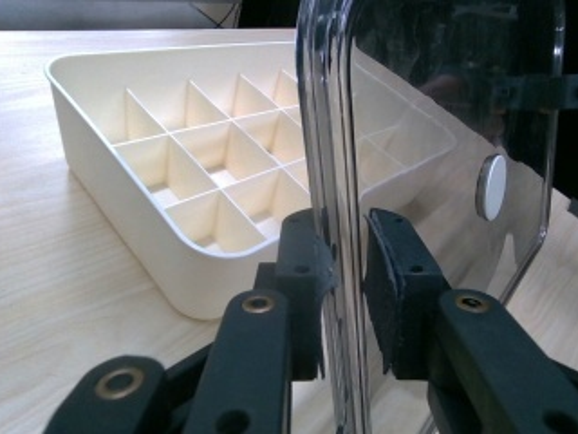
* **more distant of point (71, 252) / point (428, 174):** point (71, 252)
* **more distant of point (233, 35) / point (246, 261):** point (233, 35)
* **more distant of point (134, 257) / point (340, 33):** point (134, 257)
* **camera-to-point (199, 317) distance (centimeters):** 24.2
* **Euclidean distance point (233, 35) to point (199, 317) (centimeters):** 46.4
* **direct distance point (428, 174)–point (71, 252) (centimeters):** 22.3
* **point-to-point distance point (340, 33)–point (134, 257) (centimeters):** 22.9
